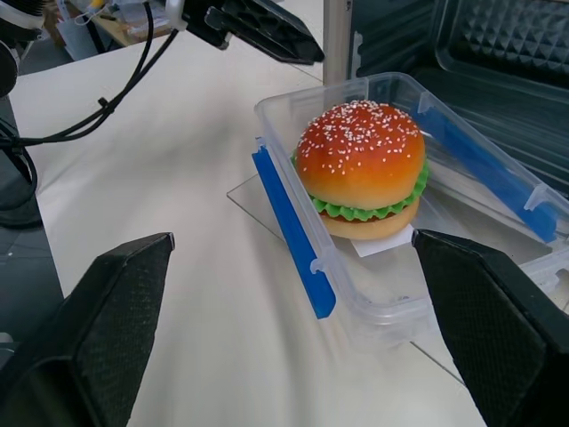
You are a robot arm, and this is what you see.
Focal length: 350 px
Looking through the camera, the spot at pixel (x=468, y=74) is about 40.9 cm away.
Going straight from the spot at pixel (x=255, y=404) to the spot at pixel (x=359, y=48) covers 30.6 cm.
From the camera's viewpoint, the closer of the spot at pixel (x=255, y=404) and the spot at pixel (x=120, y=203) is the spot at pixel (x=255, y=404).
